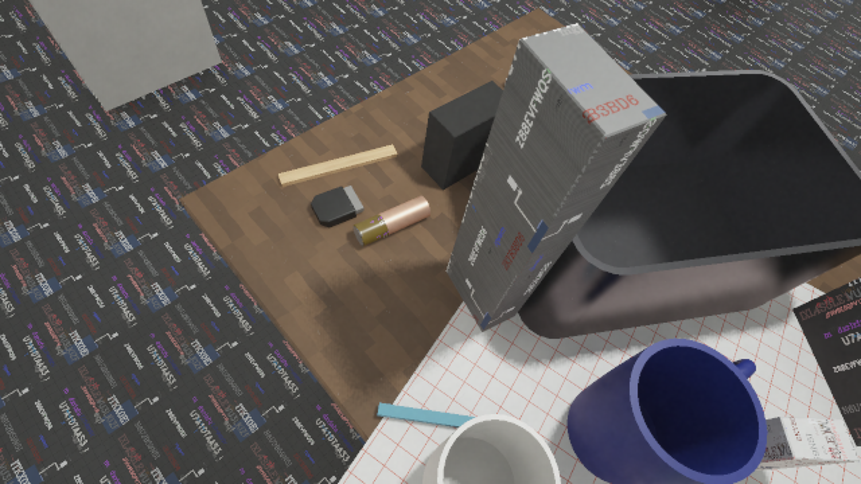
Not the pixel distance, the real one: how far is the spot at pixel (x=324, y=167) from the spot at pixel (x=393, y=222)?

~0.097 m

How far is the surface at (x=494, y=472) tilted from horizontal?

~0°

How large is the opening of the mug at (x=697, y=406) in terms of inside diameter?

~0.071 m

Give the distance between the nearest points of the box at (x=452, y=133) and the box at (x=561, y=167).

~0.080 m

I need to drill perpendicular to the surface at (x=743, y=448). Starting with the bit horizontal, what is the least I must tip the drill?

~0°

